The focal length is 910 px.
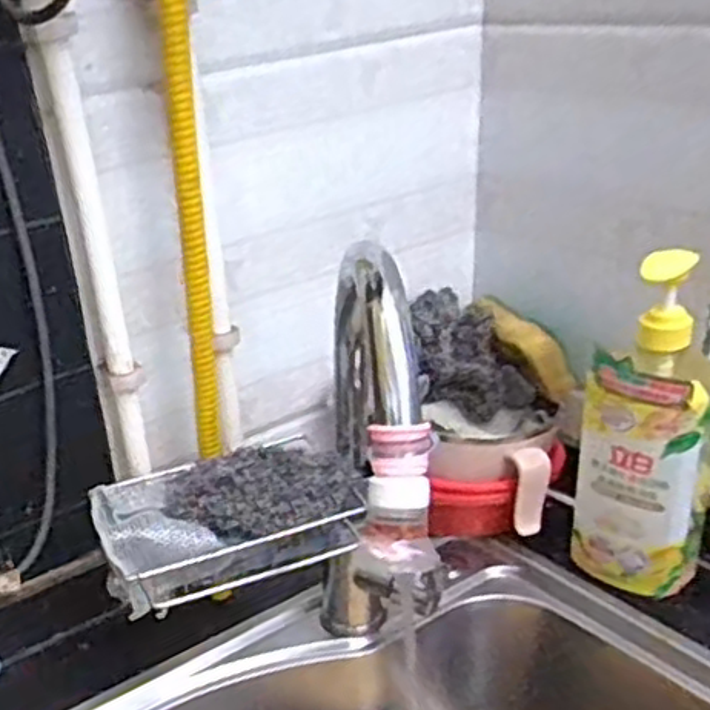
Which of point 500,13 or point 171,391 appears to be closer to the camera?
point 171,391

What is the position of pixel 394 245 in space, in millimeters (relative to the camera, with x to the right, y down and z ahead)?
(31, -93, 870)

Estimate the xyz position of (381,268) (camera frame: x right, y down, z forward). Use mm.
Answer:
(11, -41, 493)

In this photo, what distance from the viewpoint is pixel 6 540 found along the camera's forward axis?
0.68m

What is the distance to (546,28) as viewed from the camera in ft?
2.64

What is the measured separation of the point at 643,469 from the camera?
0.71 m

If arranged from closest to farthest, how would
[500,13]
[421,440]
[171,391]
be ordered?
1. [421,440]
2. [171,391]
3. [500,13]

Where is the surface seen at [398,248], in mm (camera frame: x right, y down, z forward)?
(35, -91, 872)

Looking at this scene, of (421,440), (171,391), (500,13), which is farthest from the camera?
(500,13)

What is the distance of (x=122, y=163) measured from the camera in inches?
26.64

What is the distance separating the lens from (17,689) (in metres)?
0.65

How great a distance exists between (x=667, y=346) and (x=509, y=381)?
0.732 feet

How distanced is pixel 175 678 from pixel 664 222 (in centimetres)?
52.9

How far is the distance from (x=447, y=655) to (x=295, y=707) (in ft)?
0.47

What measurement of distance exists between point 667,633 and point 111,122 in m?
0.56

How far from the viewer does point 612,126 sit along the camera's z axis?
787mm

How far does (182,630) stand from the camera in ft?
2.36

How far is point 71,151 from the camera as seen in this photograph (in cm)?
62.7

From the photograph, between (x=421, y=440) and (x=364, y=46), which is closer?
(x=421, y=440)

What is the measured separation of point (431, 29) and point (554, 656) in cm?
53.1

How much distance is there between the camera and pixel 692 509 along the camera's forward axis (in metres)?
0.73

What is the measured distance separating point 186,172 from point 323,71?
0.19m
